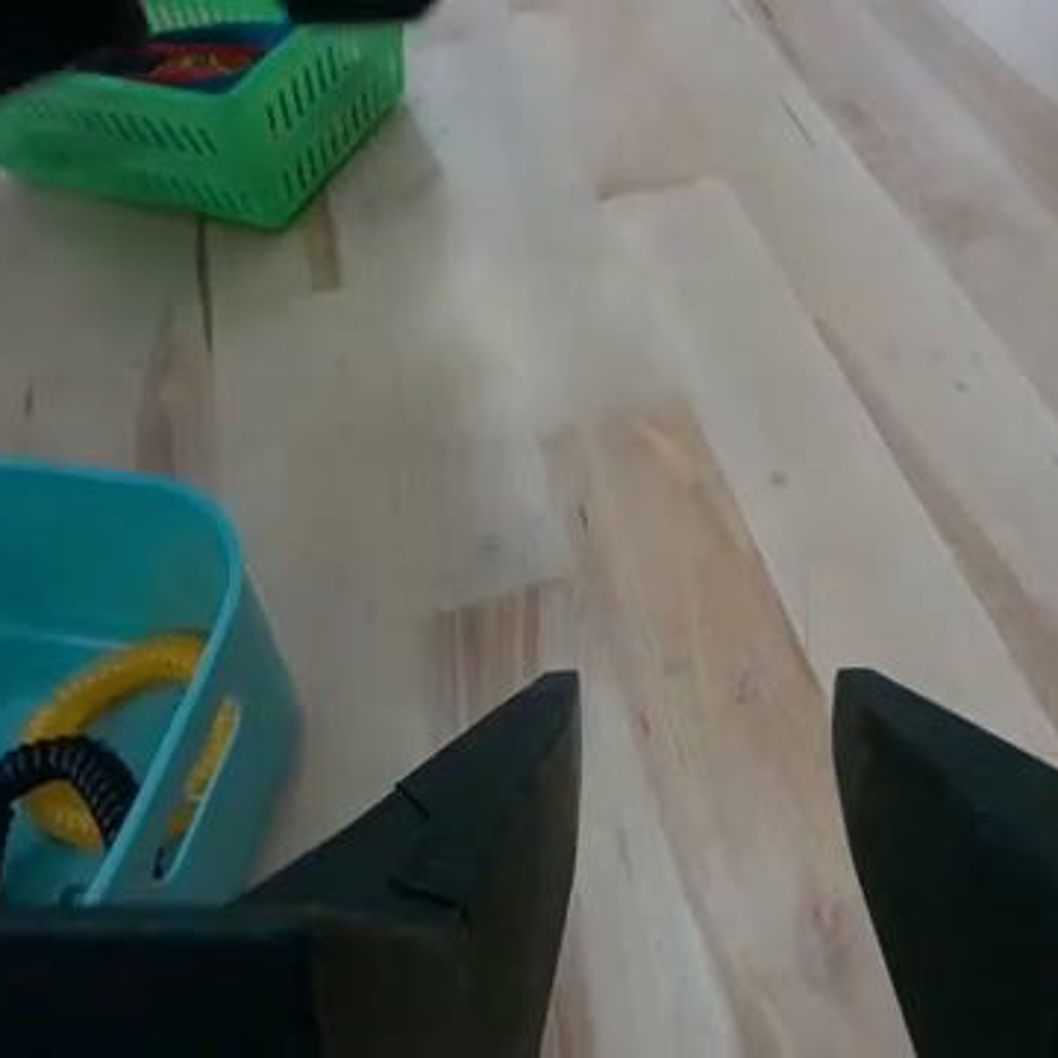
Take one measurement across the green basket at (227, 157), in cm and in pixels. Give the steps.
Actual size ≈ 13.3 cm
Edge pixels: (24, 178), (385, 111)
Size in the image = √((385 − 24)² + (178 − 111)²) = 367 px
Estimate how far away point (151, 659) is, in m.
0.22
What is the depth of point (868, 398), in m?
0.26
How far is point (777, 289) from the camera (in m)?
0.29
